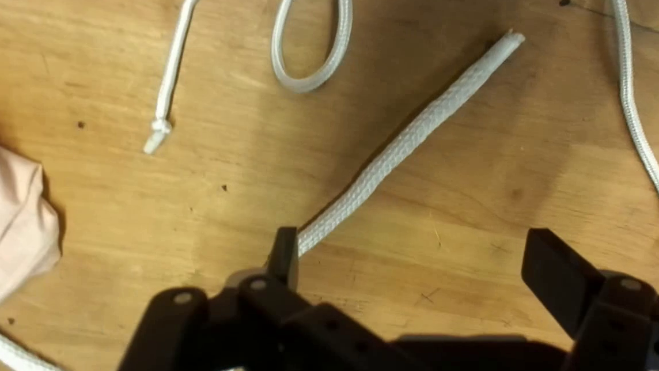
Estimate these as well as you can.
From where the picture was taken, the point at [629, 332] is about 88 millimetres away.
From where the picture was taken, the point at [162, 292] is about 110 millimetres away.
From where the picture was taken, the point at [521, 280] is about 324 millimetres away.
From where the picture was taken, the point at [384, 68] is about 254 millimetres away.
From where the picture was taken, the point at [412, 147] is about 268 millimetres away.
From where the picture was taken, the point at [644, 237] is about 313 millimetres away.
